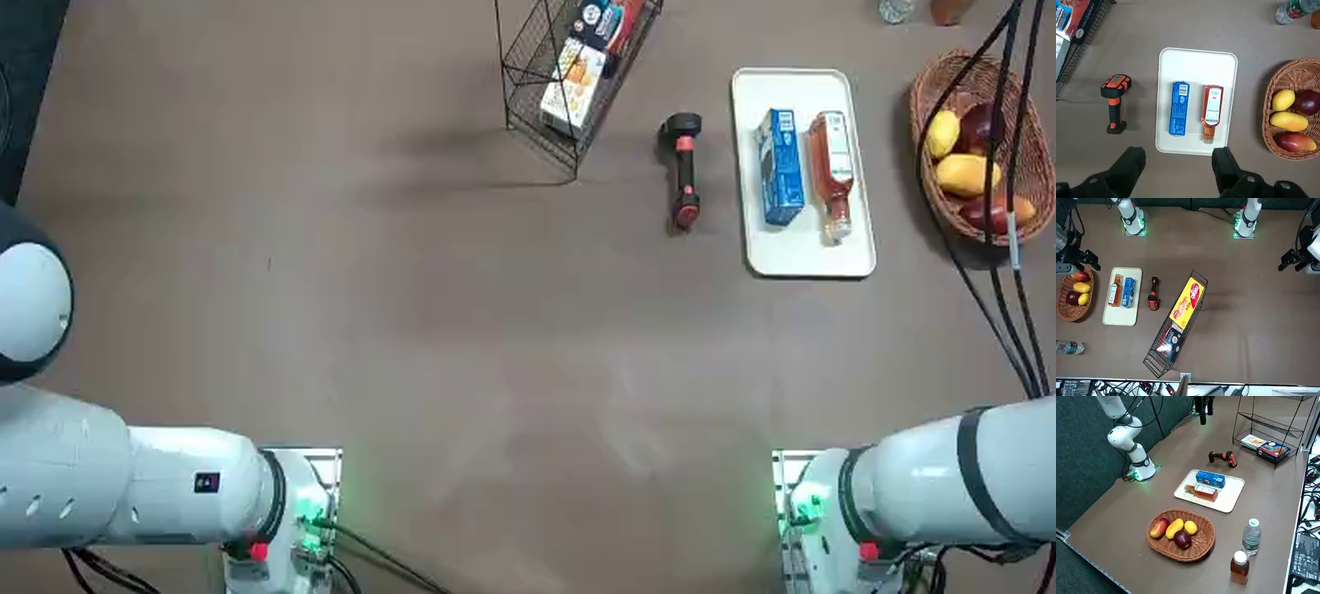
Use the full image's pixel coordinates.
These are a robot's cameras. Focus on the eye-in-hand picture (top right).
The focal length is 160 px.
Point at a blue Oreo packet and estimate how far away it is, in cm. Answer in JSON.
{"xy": [1178, 108], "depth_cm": 51.8}
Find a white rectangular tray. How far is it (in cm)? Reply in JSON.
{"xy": [1194, 142], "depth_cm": 60.0}
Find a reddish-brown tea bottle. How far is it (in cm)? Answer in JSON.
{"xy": [1212, 109], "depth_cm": 51.5}
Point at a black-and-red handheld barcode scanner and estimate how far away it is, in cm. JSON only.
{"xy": [1115, 103], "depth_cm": 49.7}
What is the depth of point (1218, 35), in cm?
53.0
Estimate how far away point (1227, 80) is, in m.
0.557
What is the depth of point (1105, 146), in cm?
60.1
